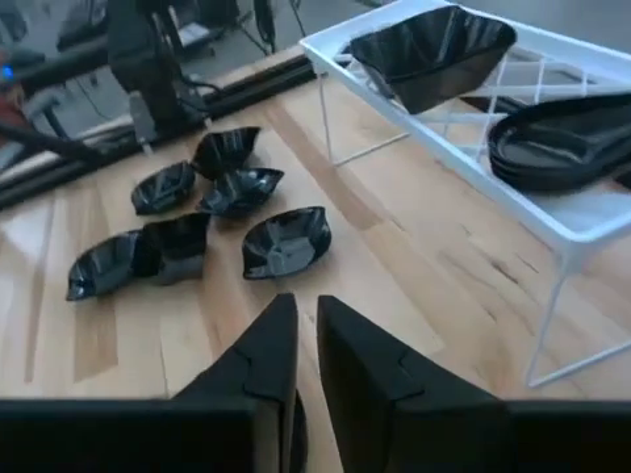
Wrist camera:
Between the white lattice tray @ column 564, row 218 and the glossy black squarish plate @ column 287, row 242, the one closer to the camera is the white lattice tray.
The physical width of the glossy black squarish plate @ column 287, row 242 comes out to 89 millimetres.
